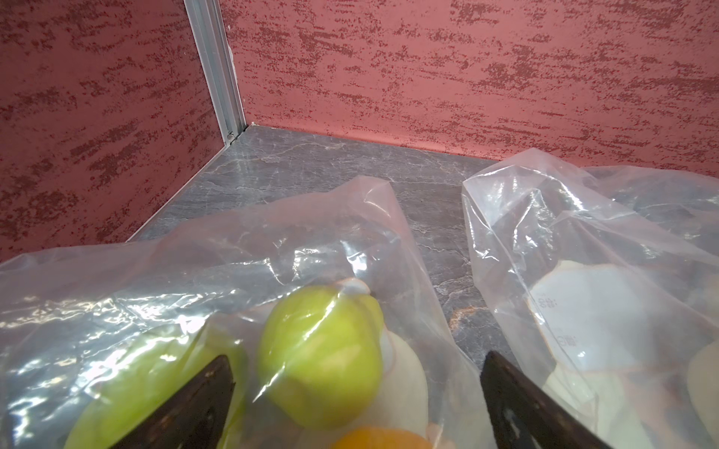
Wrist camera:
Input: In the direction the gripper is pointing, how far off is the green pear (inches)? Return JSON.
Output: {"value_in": 0.9}
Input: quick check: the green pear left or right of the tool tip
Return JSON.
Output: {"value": "left"}
